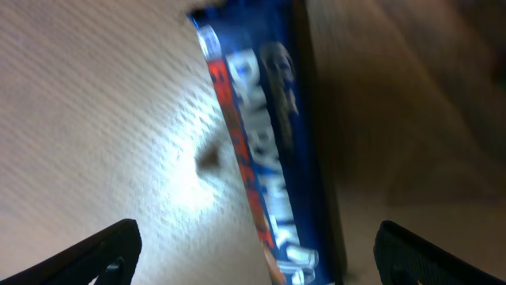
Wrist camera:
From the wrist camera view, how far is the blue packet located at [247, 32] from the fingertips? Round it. 7 centimeters
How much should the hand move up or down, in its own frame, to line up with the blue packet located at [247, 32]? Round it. up 7 centimeters
